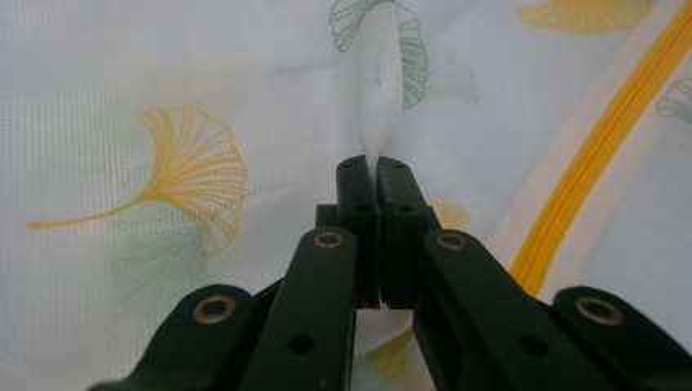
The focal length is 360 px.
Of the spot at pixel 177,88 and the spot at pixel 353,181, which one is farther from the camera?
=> the spot at pixel 177,88
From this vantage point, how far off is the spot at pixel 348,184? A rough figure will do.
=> 95 mm
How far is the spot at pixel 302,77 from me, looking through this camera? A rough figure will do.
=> 132 mm
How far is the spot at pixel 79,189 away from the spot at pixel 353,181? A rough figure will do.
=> 89 mm
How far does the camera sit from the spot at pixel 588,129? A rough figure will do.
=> 128 mm
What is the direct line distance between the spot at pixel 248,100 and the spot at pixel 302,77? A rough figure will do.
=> 22 mm
